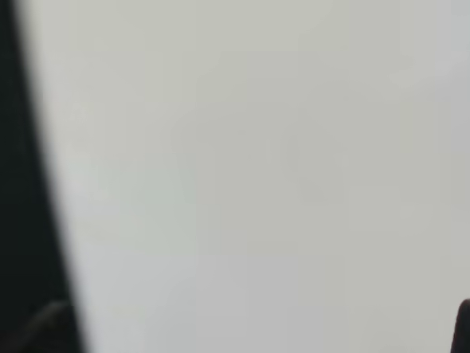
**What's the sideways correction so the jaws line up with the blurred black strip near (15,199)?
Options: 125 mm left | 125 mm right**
125 mm left

